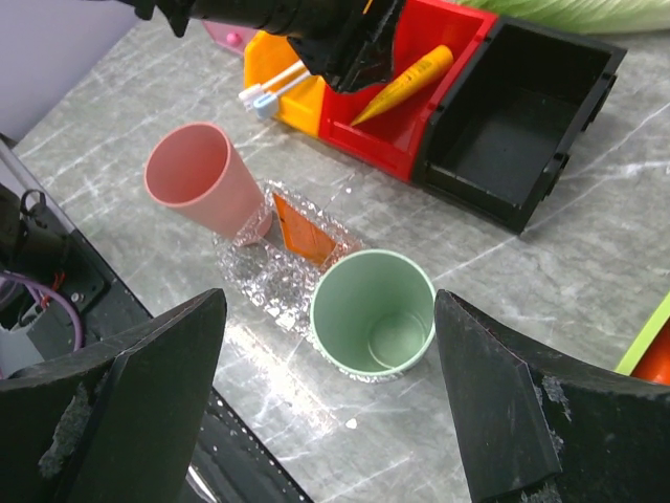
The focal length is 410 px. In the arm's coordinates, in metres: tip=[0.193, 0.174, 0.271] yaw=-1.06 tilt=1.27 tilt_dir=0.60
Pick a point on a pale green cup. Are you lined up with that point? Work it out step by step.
Pale green cup: pixel (373, 301)
Where the gripper would land if lowered vertically: (413, 372)
Error right in the picture ≈ -0.026 m
Error up in the picture ≈ 0.056 m
Picture right, in the arm's axes = (cos(yaw), sin(yaw)) = (cos(-1.06), sin(-1.06)) = (0.489, -0.872)
Picture up, in the arm's axes = (-sin(yaw), cos(yaw)) = (0.872, 0.489)
Move = error right × picture right + error up × picture up = -0.026 × (0.489, -0.872) + 0.056 × (0.872, 0.489) = (0.036, 0.050) m
Goal = tip + move = (0.193, 0.174) + (0.036, 0.050) = (0.229, 0.224) m
Length of the move = √(0.036² + 0.050²) = 0.062 m
Lined up (within 0.02 m)? 0.062 ≥ 0.02, so no
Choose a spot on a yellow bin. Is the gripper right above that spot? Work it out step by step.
Yellow bin: pixel (268, 52)
Where the gripper would land if lowered vertically: (413, 372)
Error right in the picture ≈ -0.141 m
Error up in the picture ≈ 0.360 m
Picture right, in the arm's axes = (cos(yaw), sin(yaw)) = (cos(-1.06), sin(-1.06)) = (0.489, -0.872)
Picture up, in the arm's axes = (-sin(yaw), cos(yaw)) = (0.872, 0.489)
Move = error right × picture right + error up × picture up = -0.141 × (0.489, -0.872) + 0.360 × (0.872, 0.489) = (0.245, 0.299) m
Goal = tip + move = (0.193, 0.174) + (0.245, 0.299) = (0.438, 0.473) m
Length of the move = √(0.245² + 0.299²) = 0.387 m
Lined up (within 0.02 m)? 0.387 ≥ 0.02, so no
